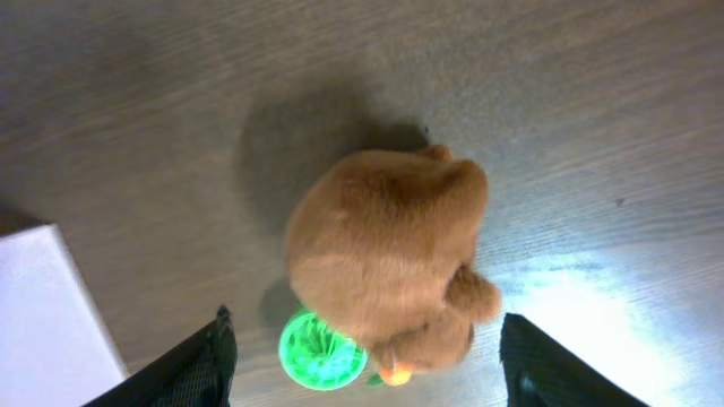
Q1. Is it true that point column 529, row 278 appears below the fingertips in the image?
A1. no

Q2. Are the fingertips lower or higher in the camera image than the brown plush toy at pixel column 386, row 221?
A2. lower

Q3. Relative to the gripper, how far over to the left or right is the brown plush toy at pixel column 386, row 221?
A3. 1.1 cm right

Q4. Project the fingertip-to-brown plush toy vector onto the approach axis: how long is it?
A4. 6.0 cm

